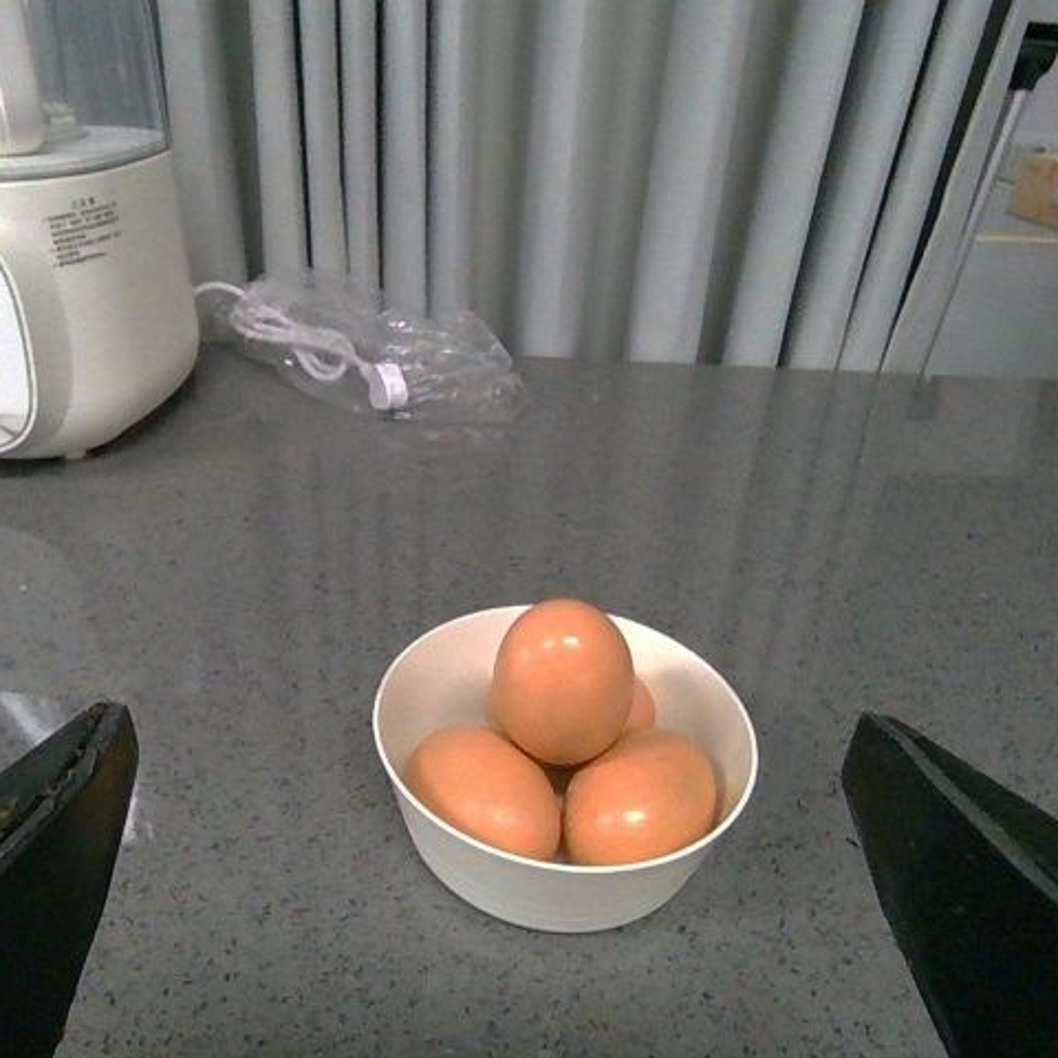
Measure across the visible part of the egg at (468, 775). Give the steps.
Real size ≈ 4.9 cm
Edges: (420, 746), (558, 829)
Size in the image = √((558 - 420)² + (829 - 746)²) = 161 px
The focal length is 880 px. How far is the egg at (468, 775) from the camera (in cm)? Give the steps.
Distance from the camera = focal length × real size / size in the image = 880 × 4.9 / 161 = 26.8 cm
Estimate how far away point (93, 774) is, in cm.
9.0
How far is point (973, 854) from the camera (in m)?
0.08
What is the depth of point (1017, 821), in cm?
7.9
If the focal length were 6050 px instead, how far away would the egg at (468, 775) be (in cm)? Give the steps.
Distance from the camera = focal length × real size / size in the image = 6050 × 4.9 / 161 = 184.1 cm
